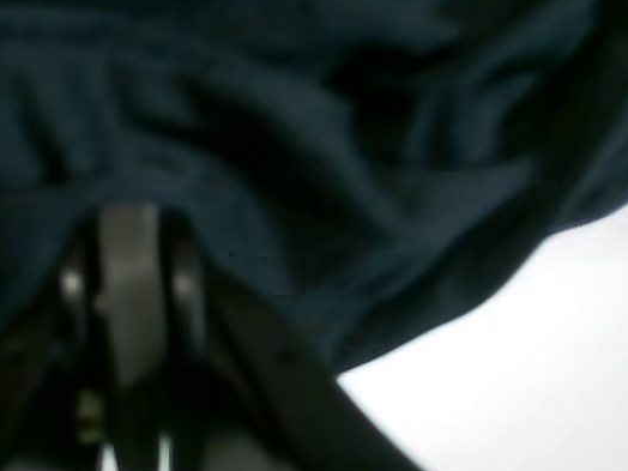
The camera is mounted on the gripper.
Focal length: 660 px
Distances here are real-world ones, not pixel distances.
The straight-line distance between the spot at (447, 211) and the spot at (85, 275) is 11.8 cm.
Along the camera's viewing axis, the spot at (561, 399) is 22.0 cm out.
The distance between the lens and the spot at (399, 439) is 18.7 cm.
